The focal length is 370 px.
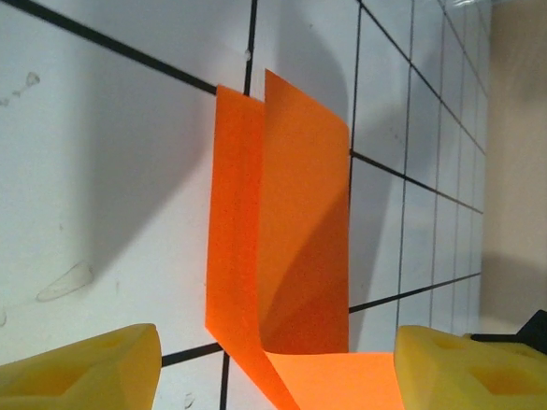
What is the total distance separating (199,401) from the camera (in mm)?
139

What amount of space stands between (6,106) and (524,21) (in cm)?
83.3

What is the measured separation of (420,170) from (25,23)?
1.057 ft

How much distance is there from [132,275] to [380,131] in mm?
210

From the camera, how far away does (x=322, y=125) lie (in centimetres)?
17.9

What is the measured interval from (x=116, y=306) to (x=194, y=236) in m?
0.036

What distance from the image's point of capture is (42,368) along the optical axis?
70mm

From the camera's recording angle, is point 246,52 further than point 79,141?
Yes

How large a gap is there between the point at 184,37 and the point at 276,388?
156mm

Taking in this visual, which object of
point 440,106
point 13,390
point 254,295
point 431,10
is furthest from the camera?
point 440,106

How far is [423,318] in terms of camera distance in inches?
14.25

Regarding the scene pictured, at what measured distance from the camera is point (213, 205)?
0.143m

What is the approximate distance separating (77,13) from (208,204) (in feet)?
0.238

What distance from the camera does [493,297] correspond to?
0.642m

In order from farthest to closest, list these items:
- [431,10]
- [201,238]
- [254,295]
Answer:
1. [431,10]
2. [254,295]
3. [201,238]

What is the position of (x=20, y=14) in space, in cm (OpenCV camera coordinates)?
(-6.3, -4.8, 9.1)

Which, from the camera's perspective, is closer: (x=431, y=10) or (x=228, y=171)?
(x=228, y=171)

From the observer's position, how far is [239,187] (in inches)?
6.07

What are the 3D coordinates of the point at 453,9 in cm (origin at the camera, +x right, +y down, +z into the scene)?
(21.5, -23.3, 44.1)

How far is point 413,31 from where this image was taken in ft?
1.069

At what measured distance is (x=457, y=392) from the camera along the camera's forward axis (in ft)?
0.211

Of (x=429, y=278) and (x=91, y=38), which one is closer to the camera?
(x=91, y=38)

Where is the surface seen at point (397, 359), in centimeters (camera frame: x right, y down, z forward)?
(3.1, 3.9, 9.2)
